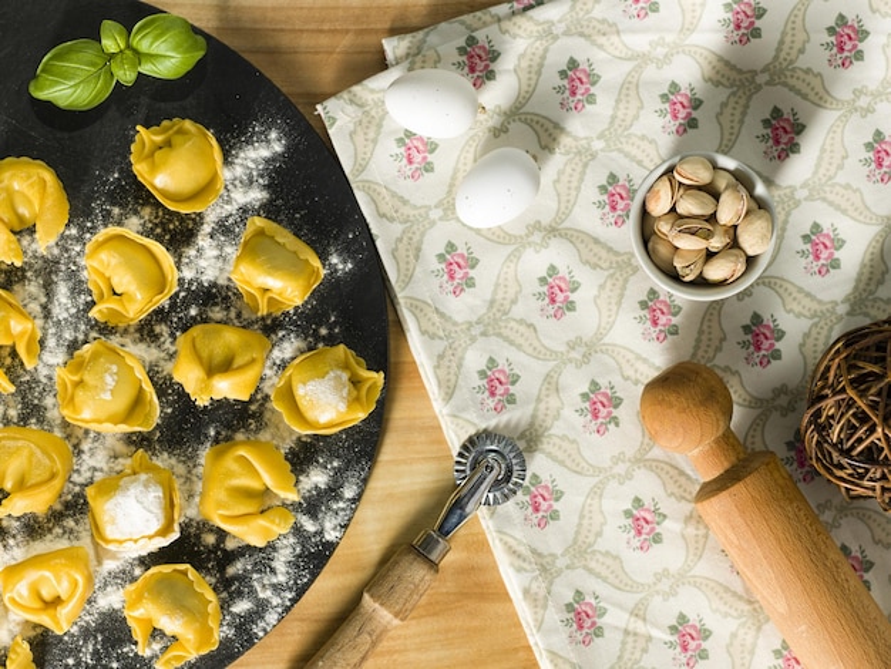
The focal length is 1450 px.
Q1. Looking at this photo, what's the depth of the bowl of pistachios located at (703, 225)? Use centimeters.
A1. 81.8 cm

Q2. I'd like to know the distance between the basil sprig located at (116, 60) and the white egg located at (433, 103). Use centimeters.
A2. 18.8 cm

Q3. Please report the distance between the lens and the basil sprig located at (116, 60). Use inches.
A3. 33.3 in

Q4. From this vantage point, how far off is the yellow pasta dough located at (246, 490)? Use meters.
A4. 0.860 m

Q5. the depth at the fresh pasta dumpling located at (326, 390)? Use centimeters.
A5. 84.7 cm

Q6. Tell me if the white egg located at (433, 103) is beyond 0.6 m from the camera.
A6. yes

